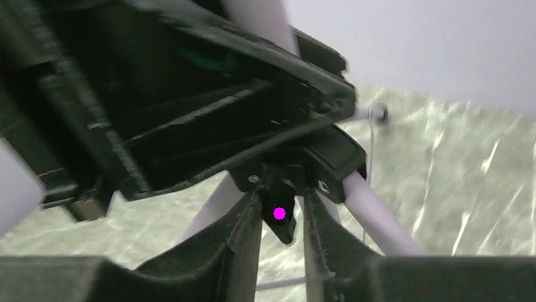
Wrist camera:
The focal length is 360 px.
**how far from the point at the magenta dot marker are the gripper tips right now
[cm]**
0.8 cm.

